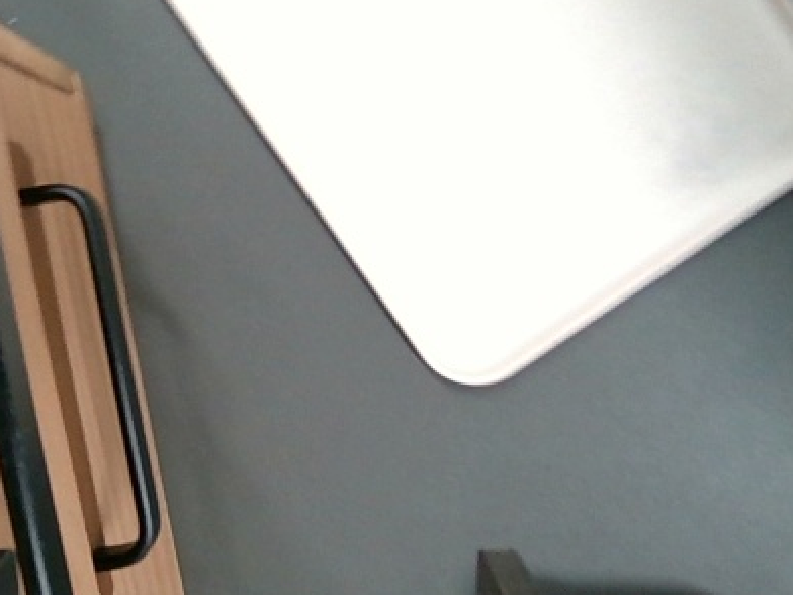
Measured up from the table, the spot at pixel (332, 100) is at 0.000 m.
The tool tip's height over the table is 0.311 m.
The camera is 0.459 m above the table.
